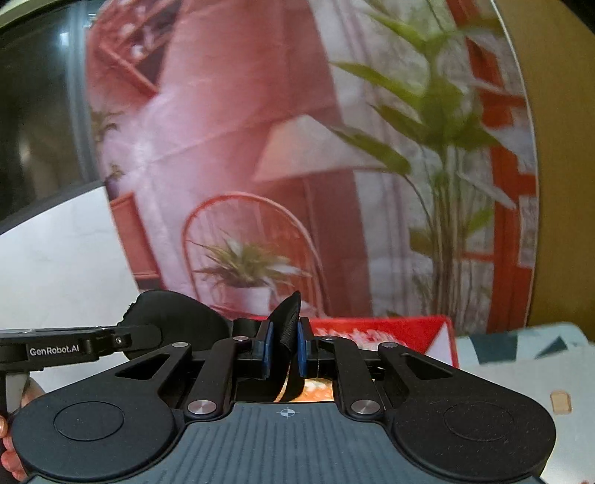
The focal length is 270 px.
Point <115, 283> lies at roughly 42.4 in from the camera.
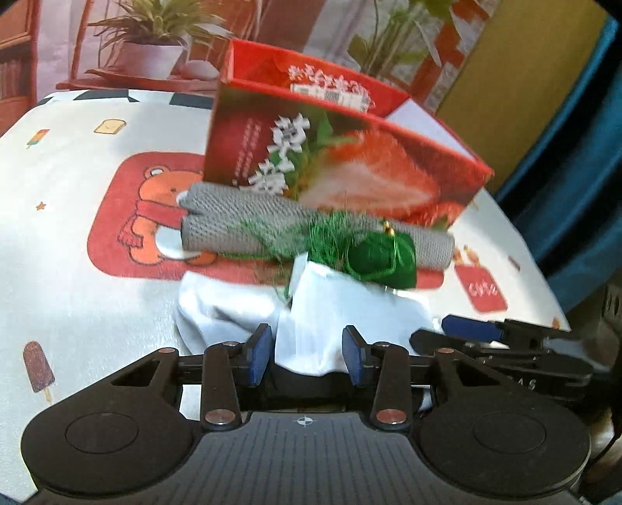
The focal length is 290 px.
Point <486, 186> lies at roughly 28.5 in from the camera.
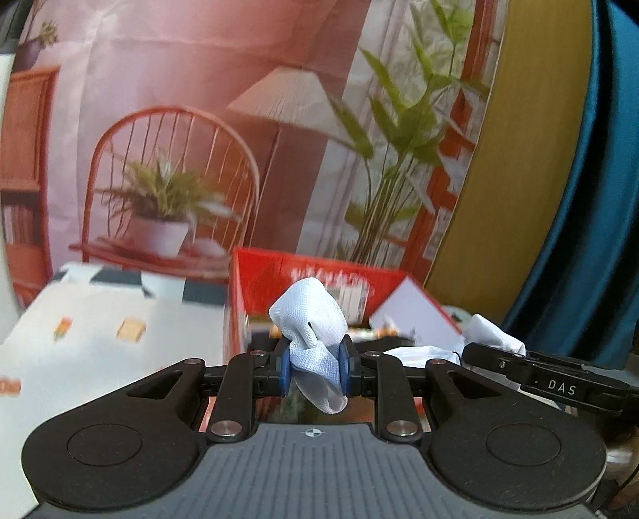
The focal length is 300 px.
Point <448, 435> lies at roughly 2.1 in from the camera.
